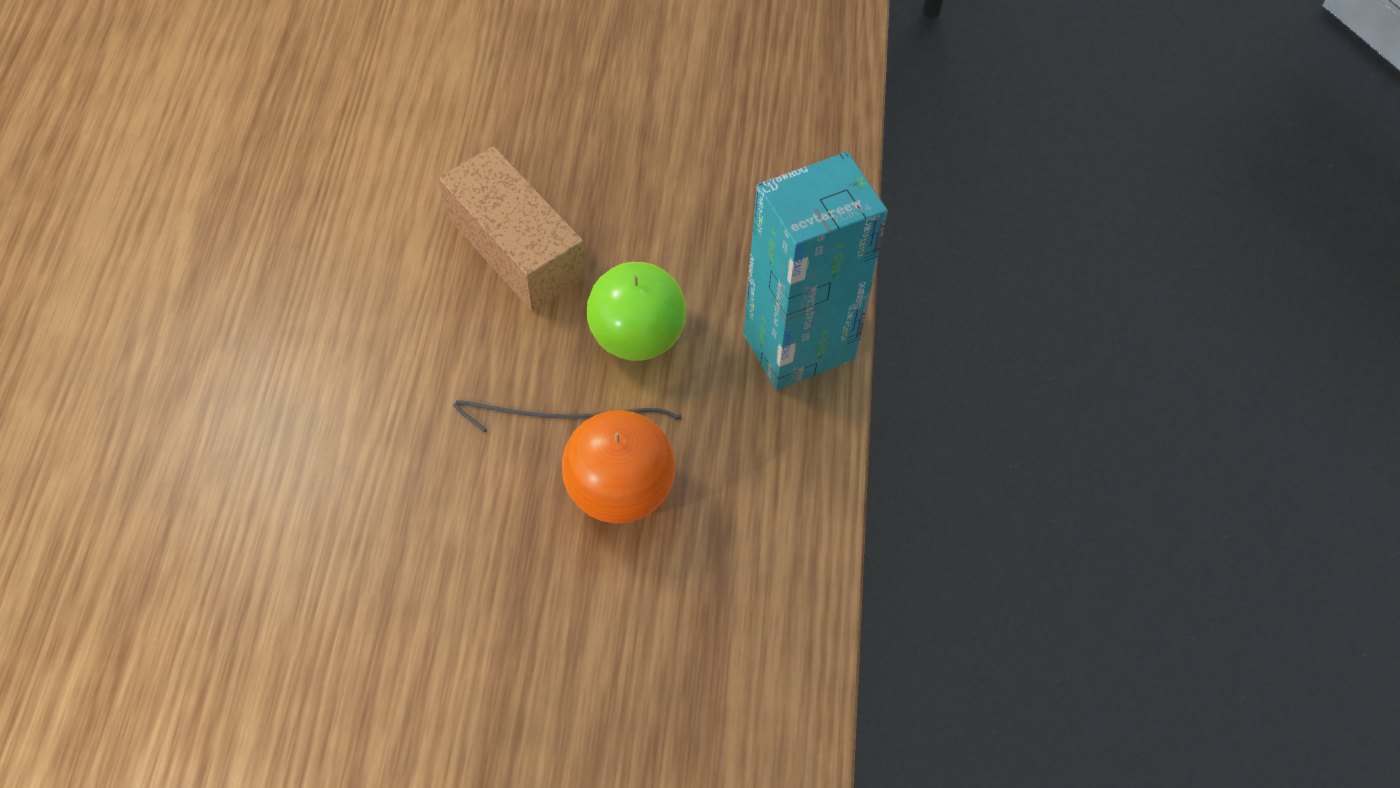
Measured from the camera, the box at x=812, y=268 is 1.03 m away.
From the lens, point x=513, y=197 is about 1.19 m away.
The z-distance from the camera to point x=640, y=210 is 1.26 m.
Along the camera's viewing axis, point x=972, y=109 is 2.23 m out.
As the crow flies, point x=972, y=109 to point x=838, y=312 is 1.23 m.
As the crow flies, point x=1106, y=583 to point x=653, y=389 is 0.89 m.
Comparing point x=1106, y=583 with point x=838, y=312, the object at greater depth is point x=1106, y=583.
